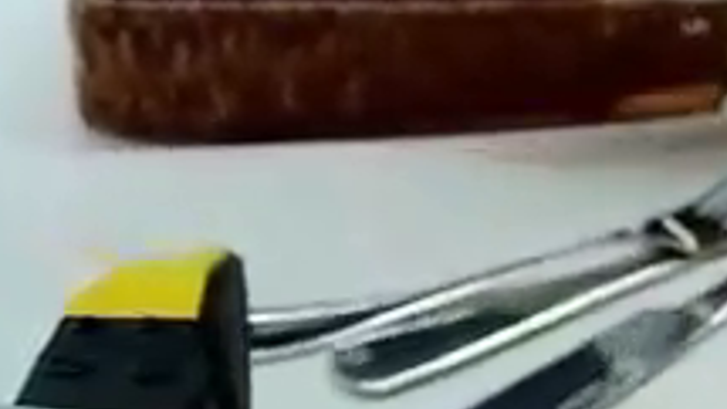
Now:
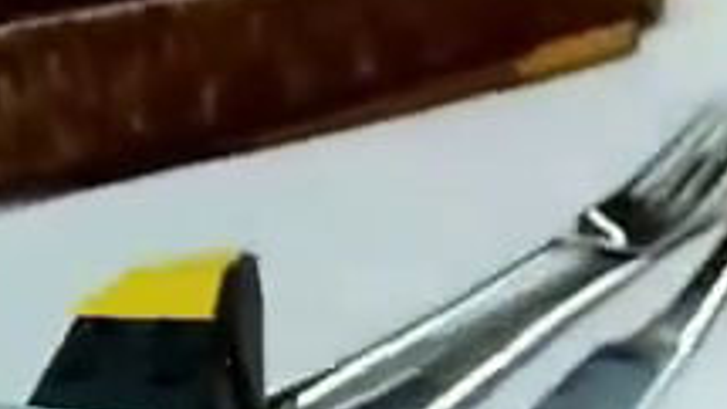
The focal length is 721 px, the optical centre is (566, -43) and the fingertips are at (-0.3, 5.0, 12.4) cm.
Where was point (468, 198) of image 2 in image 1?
[556, 197]
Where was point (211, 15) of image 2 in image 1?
[368, 24]
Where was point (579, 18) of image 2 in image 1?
[673, 75]
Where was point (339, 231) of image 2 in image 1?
[446, 208]
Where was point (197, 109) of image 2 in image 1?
[341, 98]
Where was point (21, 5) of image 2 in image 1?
out of view
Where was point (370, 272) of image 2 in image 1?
[464, 238]
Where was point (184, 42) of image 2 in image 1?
[340, 42]
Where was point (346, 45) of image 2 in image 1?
[475, 66]
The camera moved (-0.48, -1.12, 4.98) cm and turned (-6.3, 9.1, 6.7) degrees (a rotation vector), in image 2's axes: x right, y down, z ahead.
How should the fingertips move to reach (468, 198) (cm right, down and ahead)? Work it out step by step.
Same point in image 1: (556, 197)
Lens distortion: small
With the camera's turn undone = (556, 197) rotated by (6.3, -9.1, -6.7) degrees = (466, 120)
Shift in y = 120 - 198 = -78 px
Pixels from centre = 120 - (-43) = 163 px
Depth = (focal length * move down - pixels from centre * move ahead) / shift = (721 * (-1.12) - 163 * 4.98) / (-78) = (-807.52 - 811.74) / (-78) = -1619.26 / (-78) = 20.8 cm
Right of the camera: about -3.0 cm
Down from the camera: about 7.3 cm
From the fingertips = (right, down, depth) - fingertips = (-3.0, 7.3, 20.8) - (-0.3, 5.0, 12.4) = (-2.7, 2.3, 8.4) cm
Would the fingertips close on that exact spot? no
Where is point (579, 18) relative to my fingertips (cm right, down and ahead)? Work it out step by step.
Same point in image 1: (673, 75)
Lens distortion: small
With the camera's turn undone = (673, 75) rotated by (6.3, -9.1, -6.7) degrees = (565, -12)
Shift in y = -12 - 18 = -30 px
Pixels from centre = -12 - (-43) = 31 px
Depth = (focal length * move down - pixels from centre * move ahead) / shift = (721 * (-1.12) - 31 * 4.98) / (-30) = (-807.52 - 154.38) / (-30) = -961.9 / (-30) = 32.1 cm
Right of the camera = (x - centre x) * depth / focal length = (579 - 566) * 32.1 / 721 = 0.6 cm
Down from the camera = (y - centre y) * depth / focal length = (18 - (-43)) * 32.1 / 721 = 2.7 cm
From the fingertips = (right, down, depth) - fingertips = (0.6, 2.7, 32.1) - (-0.3, 5.0, 12.4) = (0.9, -2.3, 19.7) cm
Would the fingertips close on that exact spot? no
